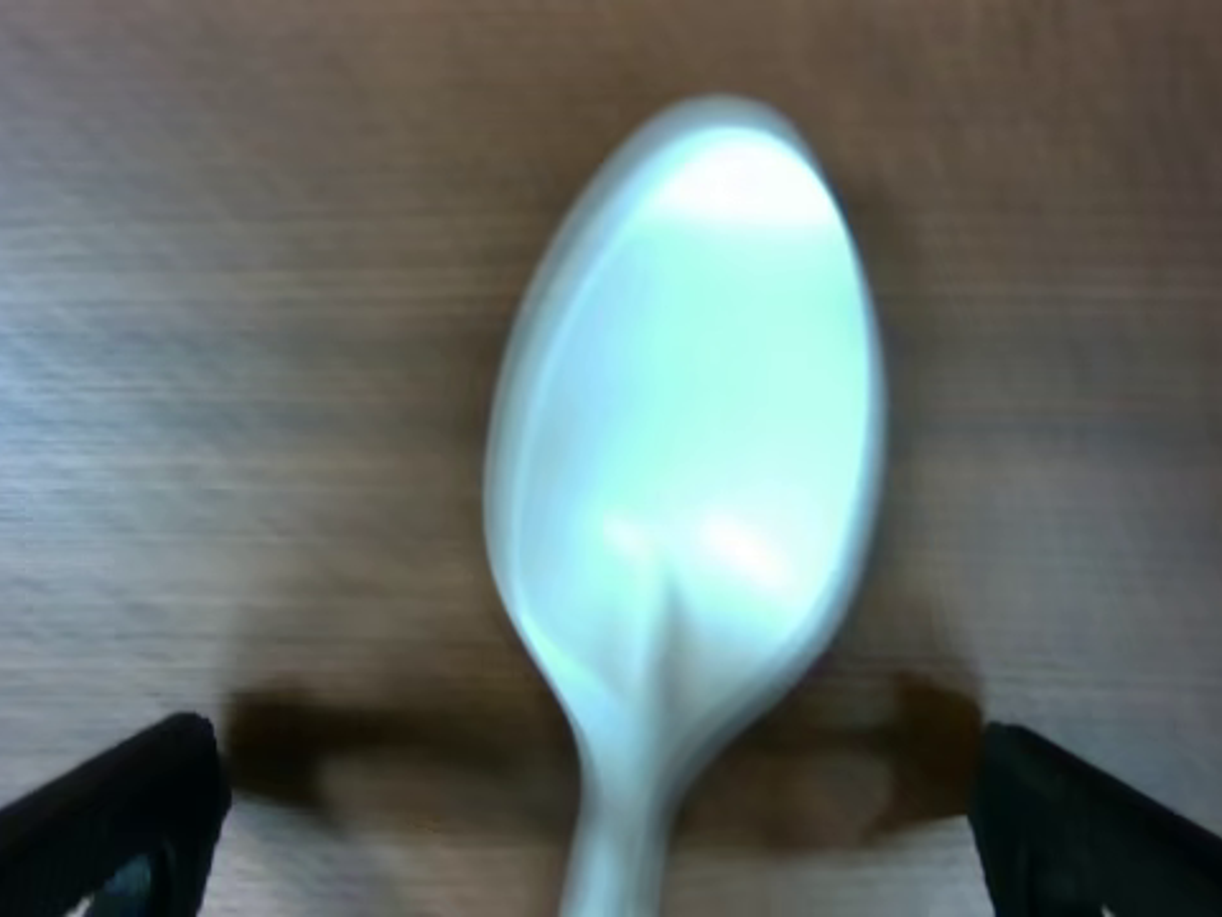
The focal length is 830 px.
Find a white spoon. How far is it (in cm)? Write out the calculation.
Location: (691, 396)
Opposite edges: (684, 103), (684, 783)
Size in pixels = 783 - 103 = 680 px
Actual size ≈ 7.9 cm
Depth = focal length * actual size / size in pixels = 830 * 7.9 / 680 = 9.6 cm
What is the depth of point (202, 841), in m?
0.090
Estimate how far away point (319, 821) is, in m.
0.102
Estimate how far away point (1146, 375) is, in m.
0.098
